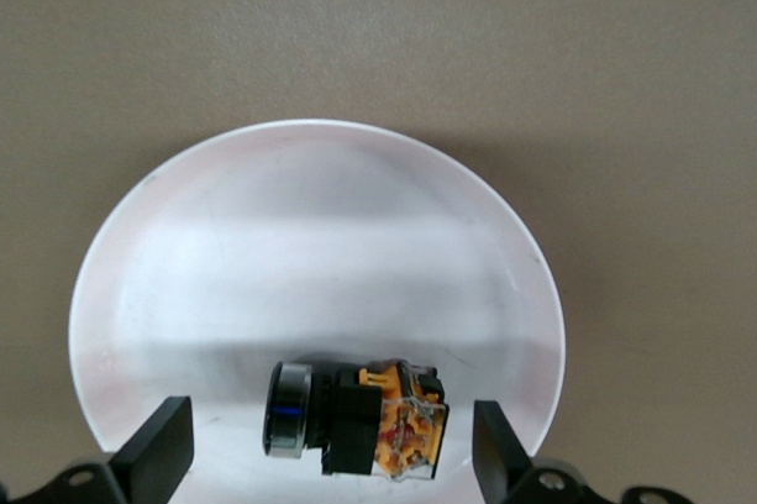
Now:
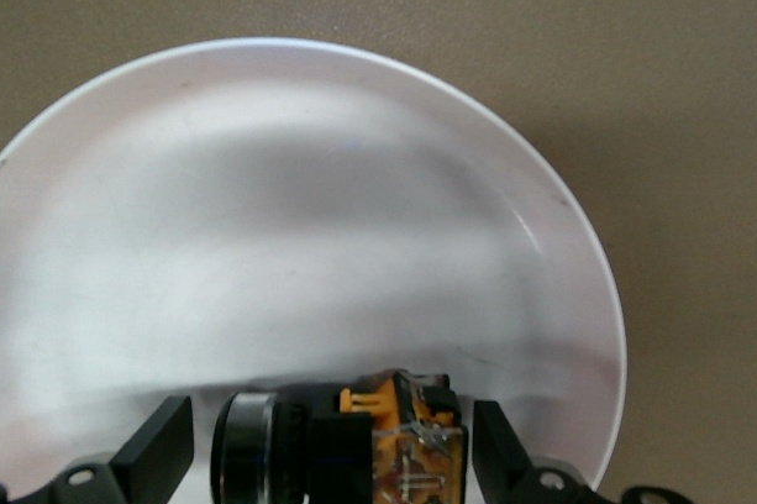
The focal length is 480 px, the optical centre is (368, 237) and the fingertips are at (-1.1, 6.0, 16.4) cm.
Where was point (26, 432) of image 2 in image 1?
[114, 371]
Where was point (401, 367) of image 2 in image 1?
[403, 358]
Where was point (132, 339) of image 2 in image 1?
[206, 308]
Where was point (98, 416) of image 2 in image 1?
[168, 364]
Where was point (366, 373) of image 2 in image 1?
[376, 359]
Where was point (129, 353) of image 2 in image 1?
[201, 319]
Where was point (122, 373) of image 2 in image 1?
[193, 333]
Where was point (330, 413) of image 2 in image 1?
[352, 383]
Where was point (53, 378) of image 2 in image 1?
[140, 333]
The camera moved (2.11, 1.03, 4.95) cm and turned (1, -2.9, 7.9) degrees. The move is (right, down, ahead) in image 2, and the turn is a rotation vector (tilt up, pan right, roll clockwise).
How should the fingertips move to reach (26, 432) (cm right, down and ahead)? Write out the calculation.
In image 1: (114, 371)
Lens distortion: small
Without the rotation = (114, 371) rotated by (-1, 2.9, -7.9) degrees = (164, 408)
Parallax in x = 164 − 26 = 138 px
Pixels from centre = 164 − 368 = -204 px
Depth = (focal length × move right − pixels from centre × move ahead) / parallax = (480 × 2.11 − (-204) × 4.95) / 138 = (1012.8 − (-1009.8)) / 138 = 2022.6 / 138 = 14.7 cm
Right of the camera = (x − centre x) × depth / focal length = (26 − 368) × 14.7 / 480 = -10.5 cm
Down from the camera = (y − centre y) × depth / focal length = (432 − 237) × 14.7 / 480 = 6.0 cm
From the fingertips = (right, down, depth) − fingertips = (-10.5, 6.0, 14.7) − (-1.1, 6.0, 16.4) = (-9.4, 0.0, -1.7) cm
Between the fingers? no
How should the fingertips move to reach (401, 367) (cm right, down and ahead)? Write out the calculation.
In image 1: (403, 358)
Lens distortion: small
Without the rotation = (403, 358) rotated by (-1, 2.9, -7.9) degrees = (445, 360)
Parallax in x = 445 − 401 = 44 px
Pixels from centre = 445 − 368 = 77 px
Depth = (focal length × move right − pixels from centre × move ahead) / parallax = (480 × 2.11 − 77 × 4.95) / 44 = (1012.8 − 381.15) / 44 = 631.65 / 44 = 14.4 cm
Right of the camera = (x − centre x) × depth / focal length = (401 − 368) × 14.4 / 480 = 1.0 cm
Down from the camera = (y − centre y) × depth / focal length = (367 − 237) × 14.4 / 480 = 3.9 cm
From the fingertips = (right, down, depth) − fingertips = (1.0, 3.9, 14.4) − (-1.1, 6.0, 16.4) = (2.1, -2.1, -2.0) cm
Between the fingers? no
